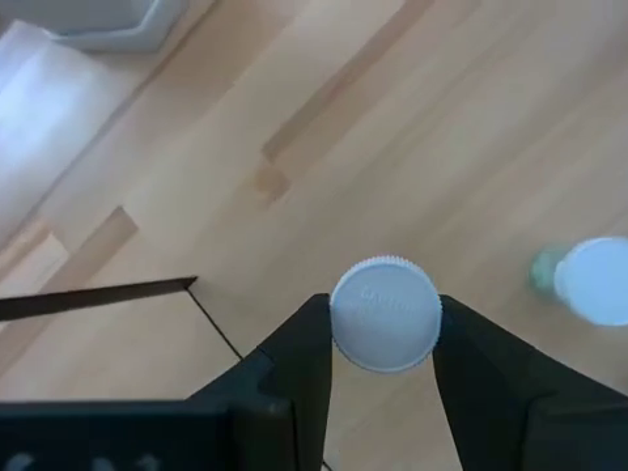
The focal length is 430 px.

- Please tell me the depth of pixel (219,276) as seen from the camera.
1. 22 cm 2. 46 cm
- 1. 22 cm
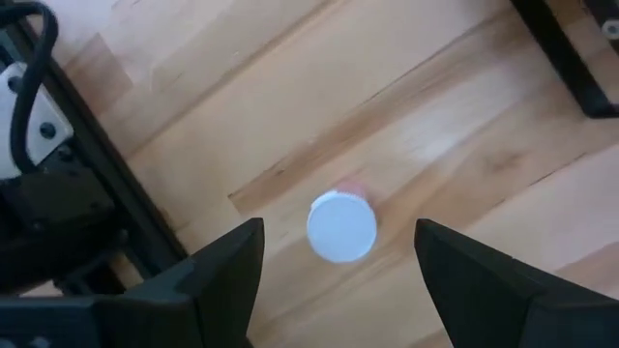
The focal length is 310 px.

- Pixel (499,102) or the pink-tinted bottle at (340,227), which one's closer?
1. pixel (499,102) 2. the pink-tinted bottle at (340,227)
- 2. the pink-tinted bottle at (340,227)
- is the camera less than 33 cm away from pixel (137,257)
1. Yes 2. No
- 1. Yes
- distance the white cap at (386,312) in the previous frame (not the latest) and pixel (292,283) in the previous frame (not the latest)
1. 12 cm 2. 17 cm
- 1. 12 cm
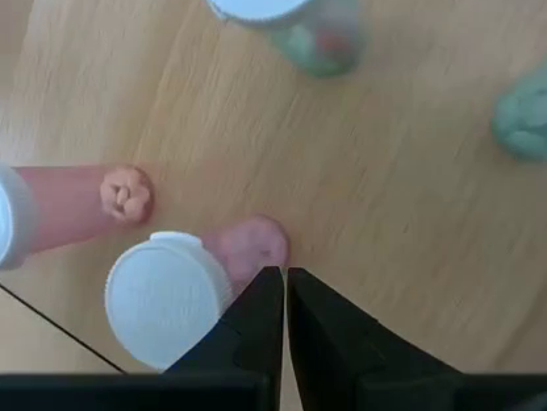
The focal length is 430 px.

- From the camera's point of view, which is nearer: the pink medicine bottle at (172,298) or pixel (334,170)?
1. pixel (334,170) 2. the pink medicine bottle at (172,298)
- 2. the pink medicine bottle at (172,298)
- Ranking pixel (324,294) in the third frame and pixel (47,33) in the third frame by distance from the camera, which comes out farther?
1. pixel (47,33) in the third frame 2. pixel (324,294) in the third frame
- 1. pixel (47,33) in the third frame
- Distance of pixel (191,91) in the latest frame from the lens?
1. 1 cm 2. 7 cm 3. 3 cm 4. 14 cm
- 4. 14 cm
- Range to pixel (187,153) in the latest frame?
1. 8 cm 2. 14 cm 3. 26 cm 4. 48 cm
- 2. 14 cm
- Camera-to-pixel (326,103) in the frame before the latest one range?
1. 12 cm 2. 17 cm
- 2. 17 cm
